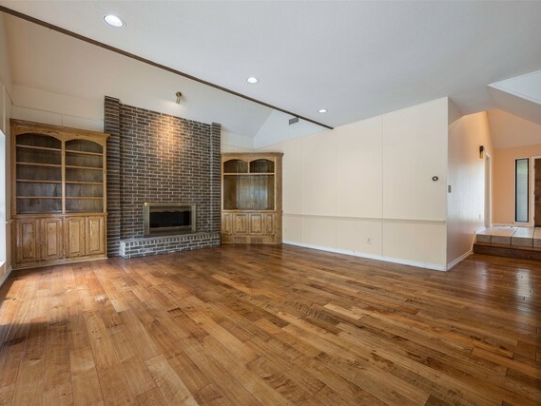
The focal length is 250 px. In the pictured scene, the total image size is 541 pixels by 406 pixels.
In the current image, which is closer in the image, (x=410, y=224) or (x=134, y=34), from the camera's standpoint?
(x=134, y=34)

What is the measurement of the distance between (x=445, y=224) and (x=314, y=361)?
10.8ft

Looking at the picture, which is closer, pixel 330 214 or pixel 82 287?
pixel 82 287

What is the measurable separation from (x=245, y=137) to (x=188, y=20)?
5.00m

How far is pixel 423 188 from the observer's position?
4.07 meters

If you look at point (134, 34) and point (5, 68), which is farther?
point (5, 68)

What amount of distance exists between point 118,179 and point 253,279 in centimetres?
347

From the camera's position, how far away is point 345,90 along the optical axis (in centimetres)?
354

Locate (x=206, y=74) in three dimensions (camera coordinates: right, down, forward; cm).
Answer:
(-78, -157, 309)

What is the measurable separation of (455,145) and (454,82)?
1306mm

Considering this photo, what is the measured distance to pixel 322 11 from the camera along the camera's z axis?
2.05m

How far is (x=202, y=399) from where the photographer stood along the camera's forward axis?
4.54 ft

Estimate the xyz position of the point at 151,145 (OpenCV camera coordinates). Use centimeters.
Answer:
(-256, -123, 544)

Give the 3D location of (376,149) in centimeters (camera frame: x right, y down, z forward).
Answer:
(194, -97, 462)

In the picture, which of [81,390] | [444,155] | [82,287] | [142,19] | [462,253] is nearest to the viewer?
[81,390]

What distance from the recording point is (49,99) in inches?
174

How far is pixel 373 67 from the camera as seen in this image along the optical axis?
292cm

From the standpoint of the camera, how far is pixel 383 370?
1629 mm

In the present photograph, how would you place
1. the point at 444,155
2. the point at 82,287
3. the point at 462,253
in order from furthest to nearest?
the point at 462,253 > the point at 444,155 > the point at 82,287

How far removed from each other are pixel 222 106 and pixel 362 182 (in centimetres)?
361

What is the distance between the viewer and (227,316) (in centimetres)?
238

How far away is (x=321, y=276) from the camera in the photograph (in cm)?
363

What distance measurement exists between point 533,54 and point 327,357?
362cm
